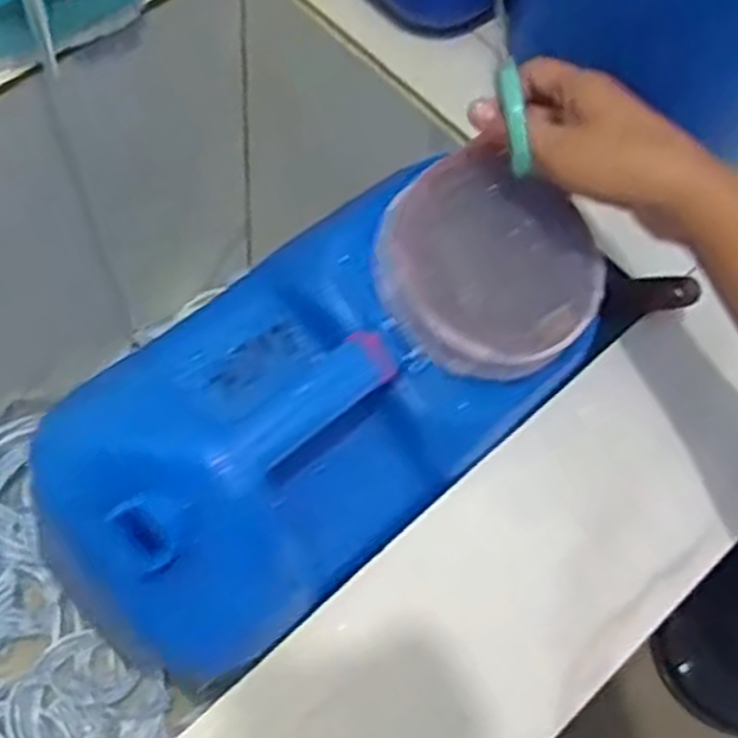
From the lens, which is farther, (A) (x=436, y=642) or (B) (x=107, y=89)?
(B) (x=107, y=89)

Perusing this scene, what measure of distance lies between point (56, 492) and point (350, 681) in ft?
0.603

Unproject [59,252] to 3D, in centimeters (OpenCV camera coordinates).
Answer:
(-28.7, -10.6, 84.8)

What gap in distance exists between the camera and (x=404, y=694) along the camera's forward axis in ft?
1.582

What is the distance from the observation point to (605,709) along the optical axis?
4.266 ft

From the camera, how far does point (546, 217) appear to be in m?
0.507

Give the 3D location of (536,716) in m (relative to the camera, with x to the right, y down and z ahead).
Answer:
(0.086, 0.180, 0.471)

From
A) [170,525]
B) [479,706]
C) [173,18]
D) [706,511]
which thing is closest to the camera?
[170,525]

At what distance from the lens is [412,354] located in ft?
1.601

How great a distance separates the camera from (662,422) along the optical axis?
55.0 cm

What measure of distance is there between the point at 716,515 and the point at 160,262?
590 mm

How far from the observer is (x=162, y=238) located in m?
0.901

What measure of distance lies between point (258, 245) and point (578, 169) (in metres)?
0.535

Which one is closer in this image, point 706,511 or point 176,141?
point 706,511

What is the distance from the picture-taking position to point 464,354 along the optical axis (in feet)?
1.597

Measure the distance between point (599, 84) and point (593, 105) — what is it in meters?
0.014

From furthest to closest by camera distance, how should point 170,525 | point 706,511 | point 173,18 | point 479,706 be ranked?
point 173,18 → point 706,511 → point 479,706 → point 170,525

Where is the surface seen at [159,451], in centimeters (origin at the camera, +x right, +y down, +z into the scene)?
(-9.9, 4.0, 42.7)

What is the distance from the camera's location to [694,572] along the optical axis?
0.515 meters

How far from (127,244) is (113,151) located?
0.094 metres

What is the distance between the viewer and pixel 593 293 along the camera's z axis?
510 mm

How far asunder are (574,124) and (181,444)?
0.793 ft

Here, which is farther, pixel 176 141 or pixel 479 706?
pixel 176 141
